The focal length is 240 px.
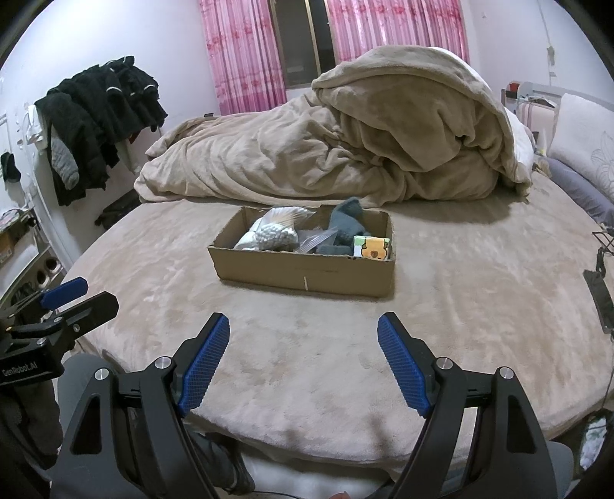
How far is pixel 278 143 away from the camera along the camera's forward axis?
0.484 m

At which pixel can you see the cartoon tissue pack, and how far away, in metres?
(370,247), 0.291 metres

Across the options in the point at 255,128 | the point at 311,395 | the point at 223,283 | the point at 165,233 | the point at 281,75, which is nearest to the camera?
the point at 311,395

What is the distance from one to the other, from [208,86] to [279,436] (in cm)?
334.2

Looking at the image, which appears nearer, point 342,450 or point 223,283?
point 342,450

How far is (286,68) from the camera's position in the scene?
2261 millimetres

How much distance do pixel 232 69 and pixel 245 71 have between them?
0.602 ft

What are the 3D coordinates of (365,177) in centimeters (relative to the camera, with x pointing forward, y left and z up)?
(48.9, -13.6, 16.3)

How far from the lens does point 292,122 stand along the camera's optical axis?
0.493 meters

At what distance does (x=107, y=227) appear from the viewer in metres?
1.361

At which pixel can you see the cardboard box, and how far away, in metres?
(303, 275), 0.304 metres

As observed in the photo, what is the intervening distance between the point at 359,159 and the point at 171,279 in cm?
45.7

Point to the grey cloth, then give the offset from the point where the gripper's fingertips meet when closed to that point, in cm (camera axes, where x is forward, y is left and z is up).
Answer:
[346,222], offset (20.8, -6.1, 7.8)

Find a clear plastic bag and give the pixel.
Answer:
(316, 240)

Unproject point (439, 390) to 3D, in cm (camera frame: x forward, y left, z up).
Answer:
(6.1, -4.7, -4.8)

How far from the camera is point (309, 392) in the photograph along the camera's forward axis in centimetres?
21.9

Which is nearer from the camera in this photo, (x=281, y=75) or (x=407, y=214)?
(x=407, y=214)

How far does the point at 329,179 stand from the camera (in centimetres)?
49.1

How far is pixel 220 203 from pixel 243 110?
257.9cm

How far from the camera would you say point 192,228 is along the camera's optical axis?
1.729 ft

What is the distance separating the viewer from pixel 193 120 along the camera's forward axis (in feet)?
2.647

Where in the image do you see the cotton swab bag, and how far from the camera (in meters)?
[274,229], 0.316 meters
